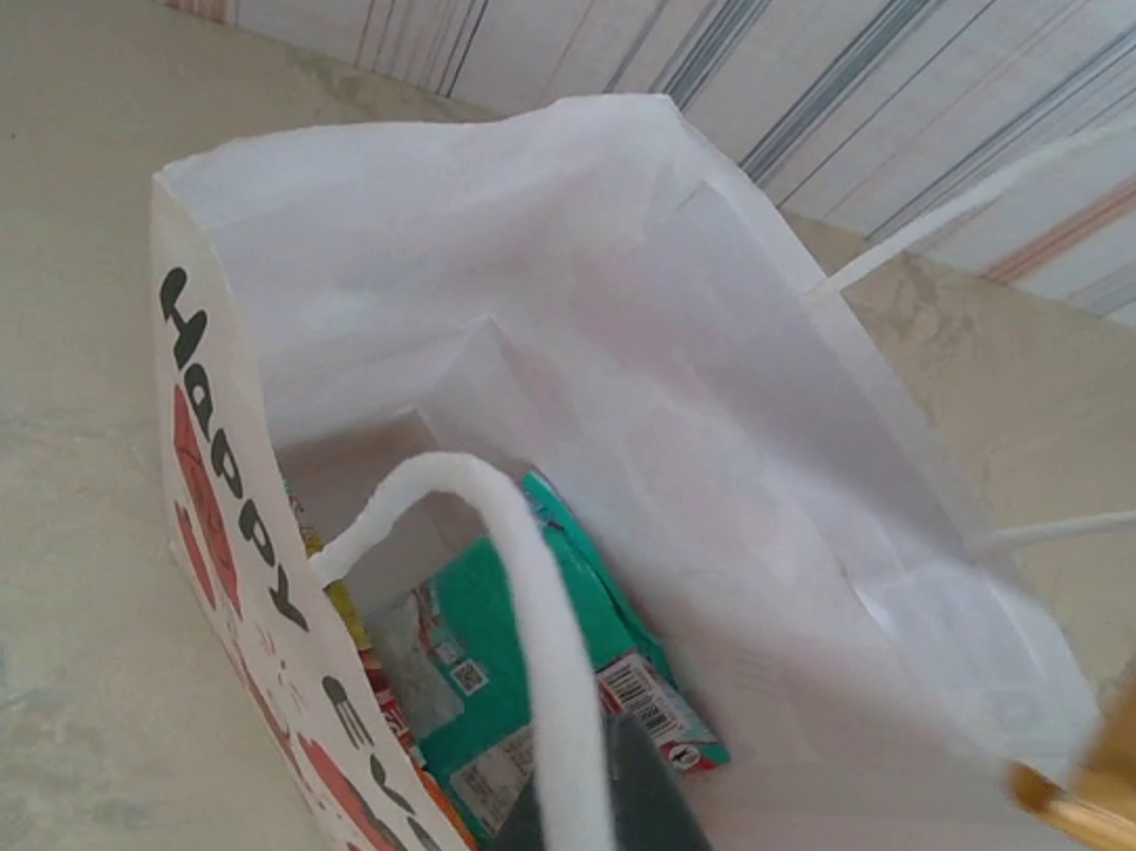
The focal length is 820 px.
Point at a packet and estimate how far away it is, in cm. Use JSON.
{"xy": [446, 645], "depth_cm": 33.0}
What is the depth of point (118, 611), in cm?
33.9
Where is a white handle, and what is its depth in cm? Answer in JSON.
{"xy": [578, 776], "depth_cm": 7.5}
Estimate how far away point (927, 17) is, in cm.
45.0
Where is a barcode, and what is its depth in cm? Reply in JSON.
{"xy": [624, 678], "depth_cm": 30.7}
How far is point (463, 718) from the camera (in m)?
0.328
